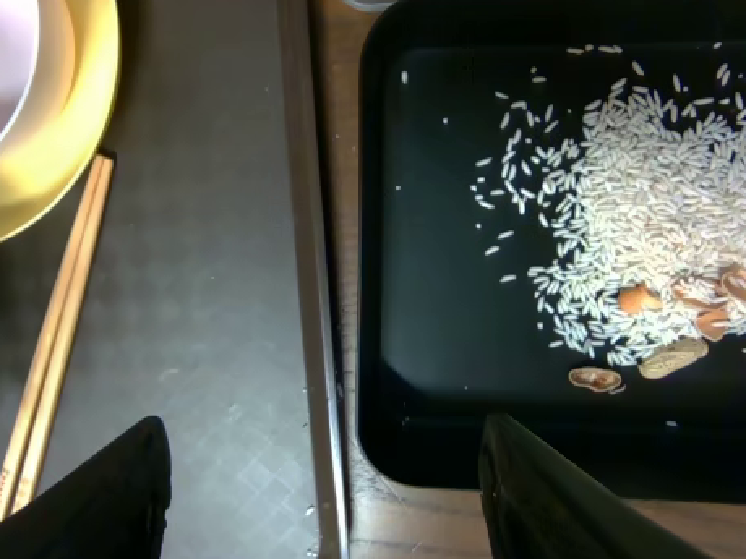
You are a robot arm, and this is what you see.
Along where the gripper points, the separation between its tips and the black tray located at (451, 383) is 12.7 centimeters.
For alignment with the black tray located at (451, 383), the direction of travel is right.
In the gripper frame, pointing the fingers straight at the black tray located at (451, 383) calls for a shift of 6.2 centimeters right and 7.8 centimeters down.
